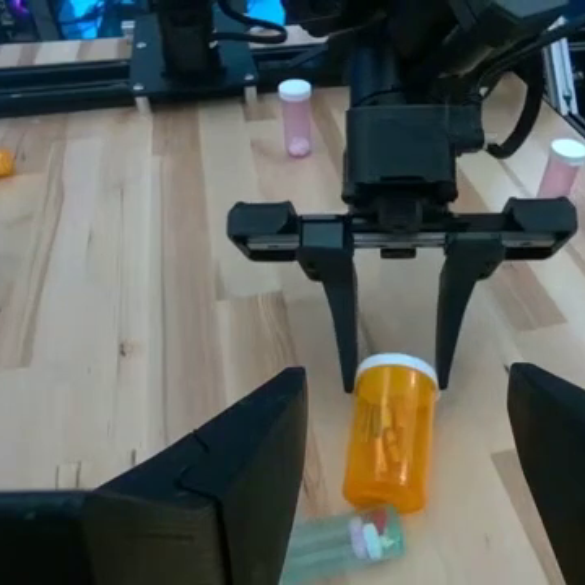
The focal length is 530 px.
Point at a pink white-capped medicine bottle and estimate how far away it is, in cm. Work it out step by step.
Location: (294, 88)
Edges: (294, 80), (294, 156)
Size in pixels = 156 - 80 = 76 px
Actual size ≈ 6.4 cm
Distance from the camera = focal length · actual size / size in pixels = 530 · 6.4 / 76 = 44.6 cm
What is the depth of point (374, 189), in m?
0.251
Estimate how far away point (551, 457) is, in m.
0.086
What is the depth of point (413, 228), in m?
0.265
